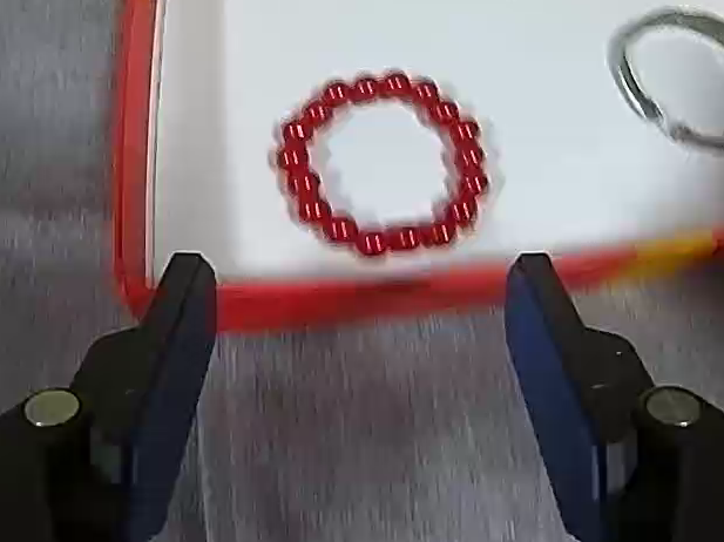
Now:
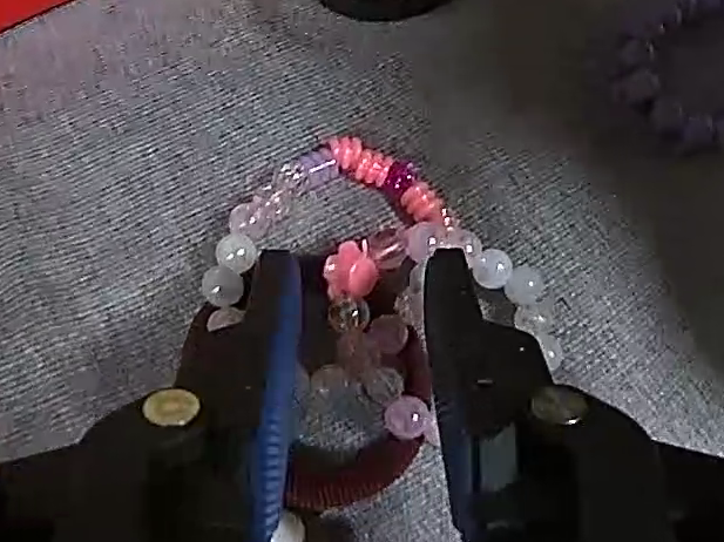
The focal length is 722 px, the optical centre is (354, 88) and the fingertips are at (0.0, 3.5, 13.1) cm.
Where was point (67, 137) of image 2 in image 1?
[469, 454]
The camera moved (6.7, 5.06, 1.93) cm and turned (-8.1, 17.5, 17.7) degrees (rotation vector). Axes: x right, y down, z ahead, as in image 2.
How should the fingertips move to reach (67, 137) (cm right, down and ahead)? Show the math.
Same point in image 1: (469, 454)
Lens distortion: too large to triangulate
Depth ≈ 15.7 cm
Right of the camera ≈ -6.6 cm
Down from the camera ≈ 1.1 cm
From the fingertips = (right, down, depth) - fingertips = (-6.6, 1.1, 15.7) - (0.0, 3.5, 13.1) = (-6.6, -2.4, 2.6) cm
Is that point where the fingertips would close? no
